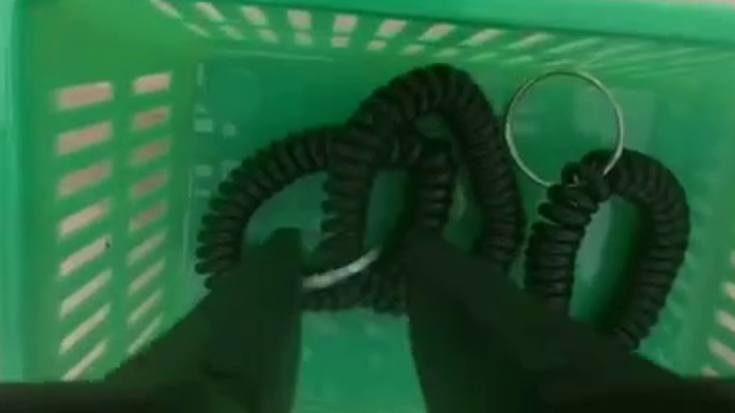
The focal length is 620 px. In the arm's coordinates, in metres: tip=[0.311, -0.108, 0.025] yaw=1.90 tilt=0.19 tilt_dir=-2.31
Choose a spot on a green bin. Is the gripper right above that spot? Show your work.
Green bin: pixel (77, 187)
Where the gripper would land: (354, 226)
Error right in the image ≈ -0.045 m
Error up in the image ≈ 0.013 m
Image right, in the arm's axes = (cos(yaw), sin(yaw)) = (cos(1.90), sin(1.90)) = (-0.323, 0.946)
Image up, in the arm's axes = (-sin(yaw), cos(yaw)) = (-0.946, -0.323)
Move = error right × image right + error up × image up = -0.045 × (-0.323, 0.946) + 0.013 × (-0.946, -0.323) = (0.002, -0.047) m
Target = tip + move = (0.311, -0.108) + (0.002, -0.047) = (0.313, -0.155) m
Length of the move = √(0.002² + (-0.047)²) = 0.047 m
Lined up (within 0.02 m)? 0.047 ≥ 0.02, so no
